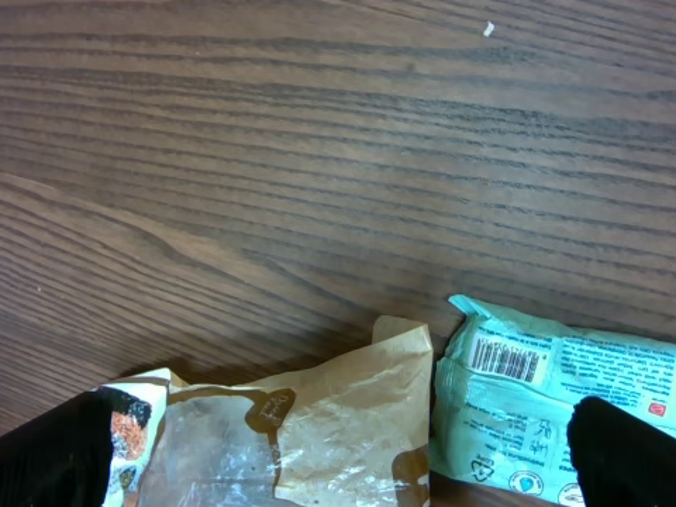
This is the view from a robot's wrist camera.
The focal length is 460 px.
distance from camera to the surface at x=151, y=385 - 218 mm
sensor-to-surface at x=4, y=57 distance - 237 mm
measured depth of the surface at x=395, y=472 - 162 mm
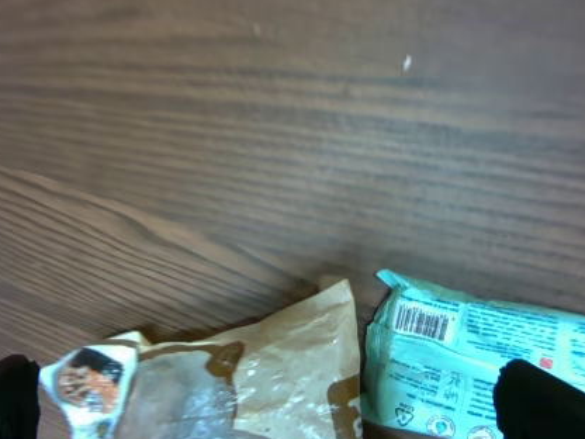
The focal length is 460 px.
distance from camera to the surface at x=206, y=193 - 269 mm
sensor-to-surface at x=473, y=314 distance - 222 mm
measured depth of the surface at x=267, y=400 - 212 mm
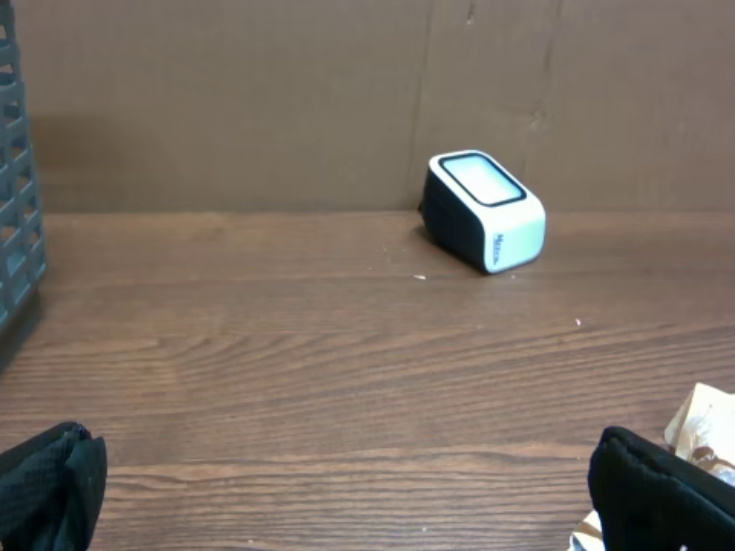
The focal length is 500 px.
distance from camera to the surface at x=712, y=461 - 264 mm
sensor-to-surface at x=616, y=196 distance - 671 mm
measured depth of the surface at x=394, y=75 - 557 mm
